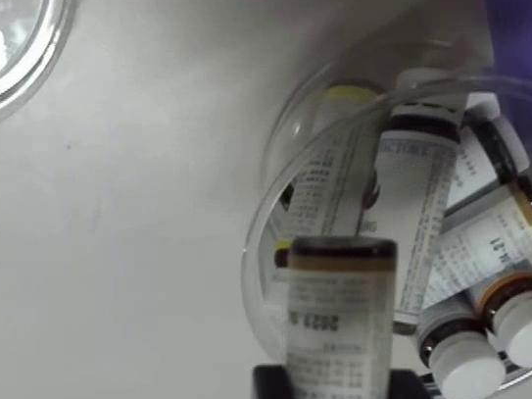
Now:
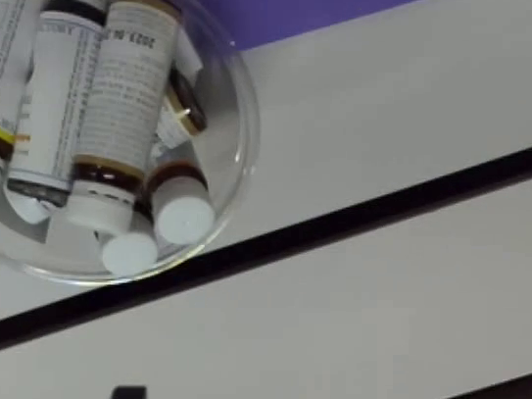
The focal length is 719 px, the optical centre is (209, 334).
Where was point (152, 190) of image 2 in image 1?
[493, 309]
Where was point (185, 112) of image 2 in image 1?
out of view
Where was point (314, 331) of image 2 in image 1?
out of view
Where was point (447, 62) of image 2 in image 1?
out of view
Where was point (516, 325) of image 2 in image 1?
out of view
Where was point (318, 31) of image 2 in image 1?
out of view
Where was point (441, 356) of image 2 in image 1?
out of view
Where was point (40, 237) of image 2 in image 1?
hidden
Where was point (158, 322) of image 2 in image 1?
out of view
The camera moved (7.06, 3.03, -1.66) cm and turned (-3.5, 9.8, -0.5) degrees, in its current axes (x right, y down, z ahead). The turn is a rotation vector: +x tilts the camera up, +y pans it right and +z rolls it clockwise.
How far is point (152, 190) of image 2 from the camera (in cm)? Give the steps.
In image 1: (493, 309)
Lens distortion: small
Without the rotation = (493, 309) rotated by (3.5, -9.8, 0.5) degrees = (360, 269)
Shift in x = 360 - 152 = 208 px
Pixels from centre = 360 - 209 = 151 px
Depth = (focal length * move right - pixels from centre * move ahead) / shift = (719 * 7.06 - 151 * (-1.66)) / 208 = (5076.14 - (-250.66)) / 208 = 5326.8 / 208 = 25.6 cm
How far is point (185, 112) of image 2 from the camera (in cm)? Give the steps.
In image 1: out of view, so can't triangulate
Depth by eye ≈ 24.6 cm
